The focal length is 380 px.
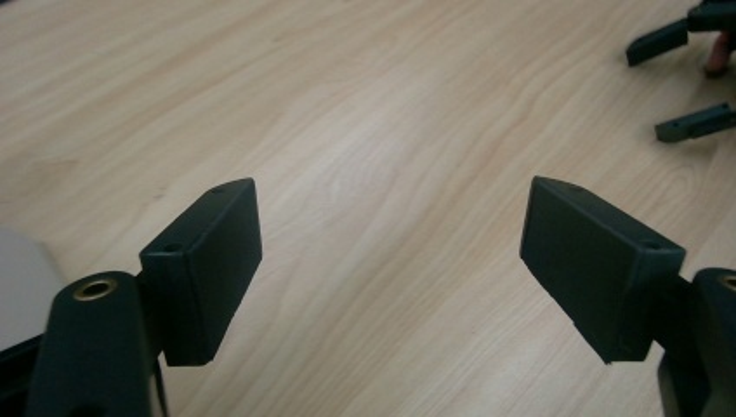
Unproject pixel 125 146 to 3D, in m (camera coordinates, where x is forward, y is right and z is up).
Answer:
(0.269, -0.174, 0.044)

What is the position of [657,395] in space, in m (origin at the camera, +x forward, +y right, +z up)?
(0.214, 0.165, -0.107)

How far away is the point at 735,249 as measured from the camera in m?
0.25

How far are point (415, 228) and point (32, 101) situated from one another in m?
0.30

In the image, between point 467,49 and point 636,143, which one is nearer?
point 636,143

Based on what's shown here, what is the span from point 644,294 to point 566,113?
0.26 metres

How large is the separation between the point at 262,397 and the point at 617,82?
0.35 metres

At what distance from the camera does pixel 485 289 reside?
0.23 m

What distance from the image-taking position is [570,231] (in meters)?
0.09

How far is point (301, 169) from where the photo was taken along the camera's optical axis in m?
0.27

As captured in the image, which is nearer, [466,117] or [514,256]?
[514,256]

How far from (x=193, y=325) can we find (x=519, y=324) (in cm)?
20.3

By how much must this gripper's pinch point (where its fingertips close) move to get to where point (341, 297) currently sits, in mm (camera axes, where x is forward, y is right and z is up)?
(118, -26, -52)

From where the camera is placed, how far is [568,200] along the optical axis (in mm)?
91

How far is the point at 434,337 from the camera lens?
22.3 centimetres

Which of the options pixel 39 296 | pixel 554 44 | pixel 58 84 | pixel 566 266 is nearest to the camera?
pixel 566 266

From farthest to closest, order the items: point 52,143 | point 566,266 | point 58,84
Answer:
point 58,84
point 52,143
point 566,266

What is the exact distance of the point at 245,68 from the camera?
302 millimetres

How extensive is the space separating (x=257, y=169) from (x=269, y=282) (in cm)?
8.1

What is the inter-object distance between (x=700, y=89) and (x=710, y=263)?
156 mm

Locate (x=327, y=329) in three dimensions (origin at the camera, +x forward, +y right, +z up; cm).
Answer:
(22.2, -2.4, -7.1)

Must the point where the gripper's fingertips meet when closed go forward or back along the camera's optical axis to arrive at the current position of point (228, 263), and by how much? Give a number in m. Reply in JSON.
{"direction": "back", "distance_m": 0.024}

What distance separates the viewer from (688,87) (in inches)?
12.24

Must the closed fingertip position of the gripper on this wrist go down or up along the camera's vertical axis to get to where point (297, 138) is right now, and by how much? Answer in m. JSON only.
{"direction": "up", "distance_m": 0.054}

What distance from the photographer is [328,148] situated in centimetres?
27.3

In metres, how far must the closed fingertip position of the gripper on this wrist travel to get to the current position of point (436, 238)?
0.14

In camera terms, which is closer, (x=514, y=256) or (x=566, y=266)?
(x=566, y=266)
